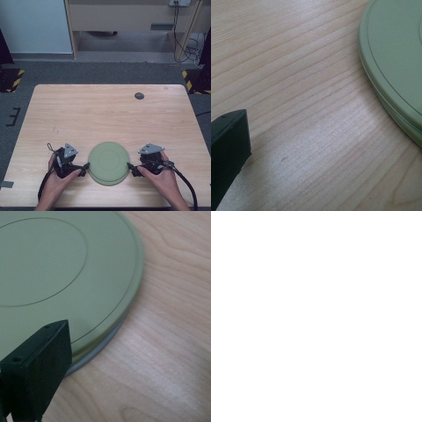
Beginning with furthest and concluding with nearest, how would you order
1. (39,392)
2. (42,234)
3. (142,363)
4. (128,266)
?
(42,234)
(128,266)
(142,363)
(39,392)

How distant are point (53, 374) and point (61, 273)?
3.25 inches

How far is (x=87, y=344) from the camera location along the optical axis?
114 millimetres

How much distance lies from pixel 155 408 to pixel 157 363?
25 mm

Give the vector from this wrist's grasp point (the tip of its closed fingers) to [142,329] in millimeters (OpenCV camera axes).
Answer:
(-1, 2, 13)

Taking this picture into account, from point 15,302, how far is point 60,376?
0.07m

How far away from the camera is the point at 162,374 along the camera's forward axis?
0.355ft

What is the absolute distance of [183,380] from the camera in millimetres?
105

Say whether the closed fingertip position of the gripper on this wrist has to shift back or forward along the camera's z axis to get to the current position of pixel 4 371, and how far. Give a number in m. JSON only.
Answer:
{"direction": "back", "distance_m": 0.049}

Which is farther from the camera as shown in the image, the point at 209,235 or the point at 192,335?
the point at 209,235

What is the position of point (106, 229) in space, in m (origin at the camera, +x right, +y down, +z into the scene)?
(0.002, -0.070, 0.154)

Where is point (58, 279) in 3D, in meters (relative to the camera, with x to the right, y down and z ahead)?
(-0.031, -0.025, 0.137)

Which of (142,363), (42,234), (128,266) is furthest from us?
(42,234)

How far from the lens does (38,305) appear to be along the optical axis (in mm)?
130

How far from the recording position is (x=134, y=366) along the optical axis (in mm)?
112

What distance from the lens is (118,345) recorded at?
12.0 cm

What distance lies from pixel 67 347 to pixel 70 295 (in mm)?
52

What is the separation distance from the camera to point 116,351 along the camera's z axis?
118 millimetres

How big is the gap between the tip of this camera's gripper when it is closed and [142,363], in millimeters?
22

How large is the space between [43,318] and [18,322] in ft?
0.05

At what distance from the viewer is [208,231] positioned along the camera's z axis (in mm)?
157

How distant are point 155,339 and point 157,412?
0.04 meters

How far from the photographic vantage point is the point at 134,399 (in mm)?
104

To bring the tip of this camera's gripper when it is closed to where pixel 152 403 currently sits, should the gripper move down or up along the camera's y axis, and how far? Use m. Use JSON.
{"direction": "down", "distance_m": 0.042}

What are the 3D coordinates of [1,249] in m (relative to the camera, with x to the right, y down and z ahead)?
(-0.076, -0.050, 0.154)

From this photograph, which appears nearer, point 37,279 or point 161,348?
point 161,348

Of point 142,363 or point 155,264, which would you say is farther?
point 155,264
